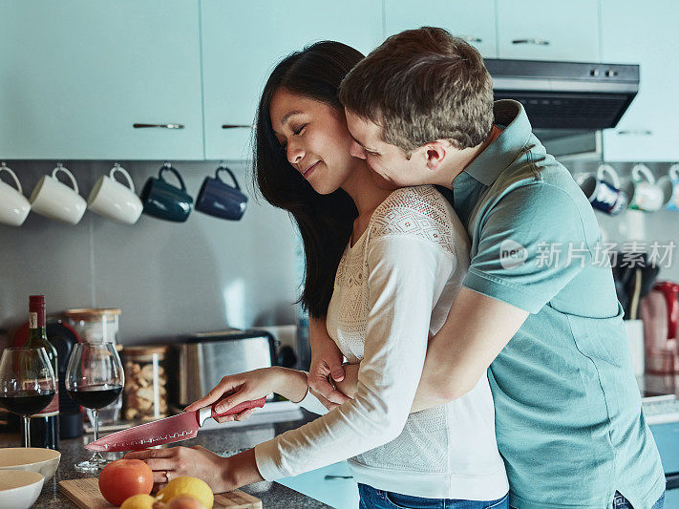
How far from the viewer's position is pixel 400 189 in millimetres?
1133

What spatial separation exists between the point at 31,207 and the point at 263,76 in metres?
0.71

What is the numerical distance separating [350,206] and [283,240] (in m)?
1.11

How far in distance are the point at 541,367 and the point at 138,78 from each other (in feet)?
4.49

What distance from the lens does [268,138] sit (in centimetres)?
139

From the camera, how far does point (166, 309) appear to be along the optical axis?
7.89ft

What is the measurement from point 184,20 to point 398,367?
1406mm

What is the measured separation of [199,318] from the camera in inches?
96.2

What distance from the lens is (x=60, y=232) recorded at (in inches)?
90.0

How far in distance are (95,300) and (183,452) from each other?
4.40 feet

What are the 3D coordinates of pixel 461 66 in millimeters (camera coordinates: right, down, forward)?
(155, -239, 1013)

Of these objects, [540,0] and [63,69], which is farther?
[540,0]

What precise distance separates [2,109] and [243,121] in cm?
60

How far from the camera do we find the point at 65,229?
7.52 feet

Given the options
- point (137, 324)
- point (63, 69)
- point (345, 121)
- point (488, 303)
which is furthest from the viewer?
point (137, 324)

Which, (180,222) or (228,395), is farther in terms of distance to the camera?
(180,222)

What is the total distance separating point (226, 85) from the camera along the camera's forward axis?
6.94ft

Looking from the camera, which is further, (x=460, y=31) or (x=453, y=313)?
(x=460, y=31)

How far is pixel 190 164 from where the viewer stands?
95.3 inches

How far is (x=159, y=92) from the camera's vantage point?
80.8 inches

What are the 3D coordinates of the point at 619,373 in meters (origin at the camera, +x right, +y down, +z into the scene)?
(0.39, 0.17, 1.12)

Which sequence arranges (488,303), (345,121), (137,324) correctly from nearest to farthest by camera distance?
(488,303) < (345,121) < (137,324)

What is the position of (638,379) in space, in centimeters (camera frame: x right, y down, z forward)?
(98, 41, 262)
